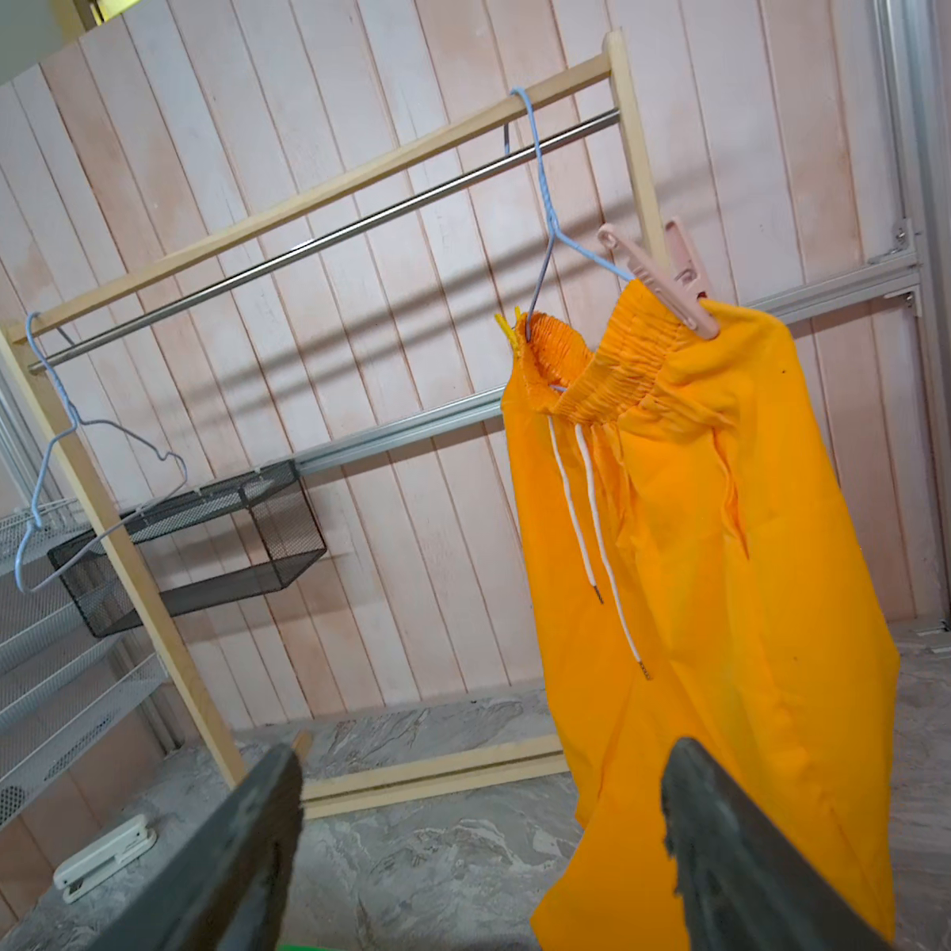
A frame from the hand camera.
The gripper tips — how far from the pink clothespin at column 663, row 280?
about 240 mm
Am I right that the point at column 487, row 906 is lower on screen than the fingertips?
yes
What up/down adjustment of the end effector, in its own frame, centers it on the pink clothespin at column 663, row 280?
up by 48 mm
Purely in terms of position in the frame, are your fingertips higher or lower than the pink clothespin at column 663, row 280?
lower
